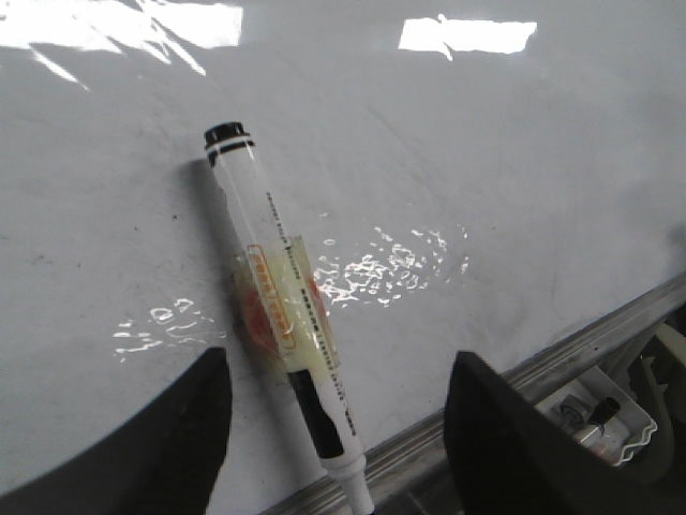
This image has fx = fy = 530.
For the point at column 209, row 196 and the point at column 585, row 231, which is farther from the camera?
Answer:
the point at column 585, row 231
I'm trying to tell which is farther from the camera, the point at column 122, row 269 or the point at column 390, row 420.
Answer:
the point at column 390, row 420
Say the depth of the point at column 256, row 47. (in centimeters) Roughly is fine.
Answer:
19cm
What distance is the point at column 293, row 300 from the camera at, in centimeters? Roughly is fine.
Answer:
16cm
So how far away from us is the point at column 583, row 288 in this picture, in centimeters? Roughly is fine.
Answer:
31cm
